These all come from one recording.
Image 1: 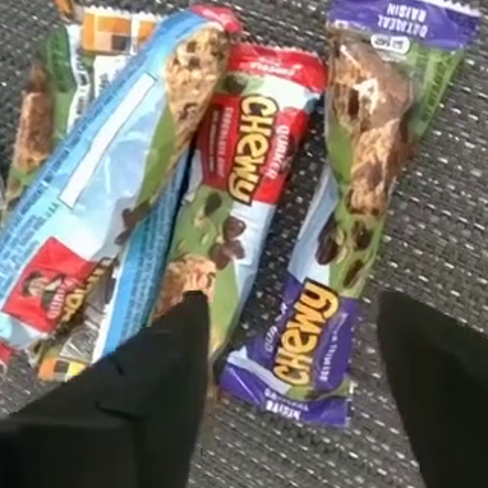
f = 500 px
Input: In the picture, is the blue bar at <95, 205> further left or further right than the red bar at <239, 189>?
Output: left
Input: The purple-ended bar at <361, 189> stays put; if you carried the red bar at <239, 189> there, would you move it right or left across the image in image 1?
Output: right
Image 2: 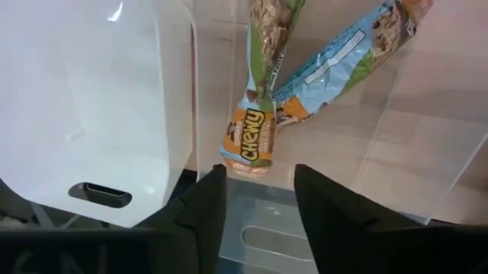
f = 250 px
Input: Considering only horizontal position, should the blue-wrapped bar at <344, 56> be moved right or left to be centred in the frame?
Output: left
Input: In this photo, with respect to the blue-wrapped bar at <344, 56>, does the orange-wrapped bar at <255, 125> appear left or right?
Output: left
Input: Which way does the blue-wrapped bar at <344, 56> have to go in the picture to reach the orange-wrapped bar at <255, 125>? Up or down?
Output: down
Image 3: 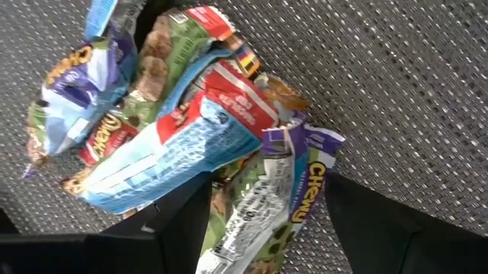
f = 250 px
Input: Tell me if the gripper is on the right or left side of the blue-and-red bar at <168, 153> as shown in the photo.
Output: right
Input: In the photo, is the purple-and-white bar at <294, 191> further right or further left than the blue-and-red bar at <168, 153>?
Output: right
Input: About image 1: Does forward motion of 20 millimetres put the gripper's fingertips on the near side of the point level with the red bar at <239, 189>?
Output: yes
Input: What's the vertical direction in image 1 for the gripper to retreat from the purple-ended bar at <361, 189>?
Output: down
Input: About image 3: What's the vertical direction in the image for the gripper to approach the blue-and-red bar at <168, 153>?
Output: up
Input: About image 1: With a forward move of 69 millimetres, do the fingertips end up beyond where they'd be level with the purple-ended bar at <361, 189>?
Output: yes
